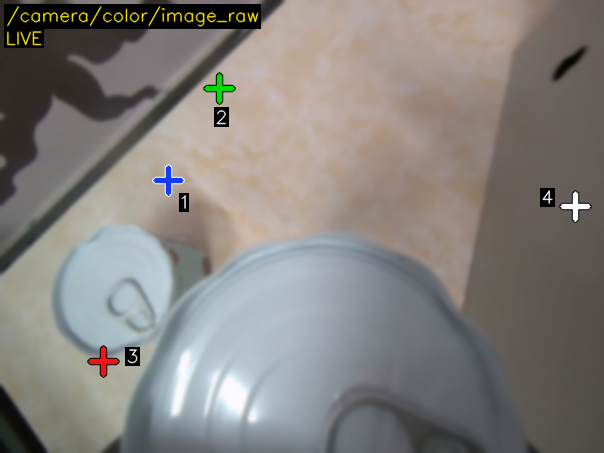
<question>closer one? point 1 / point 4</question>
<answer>Point 4.</answer>
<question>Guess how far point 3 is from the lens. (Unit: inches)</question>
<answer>8.7 inches.</answer>
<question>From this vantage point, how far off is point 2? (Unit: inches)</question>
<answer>9.7 inches.</answer>
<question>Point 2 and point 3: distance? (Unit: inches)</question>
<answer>9.6 inches.</answer>
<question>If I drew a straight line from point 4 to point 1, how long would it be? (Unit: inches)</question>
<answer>11.5 inches.</answer>
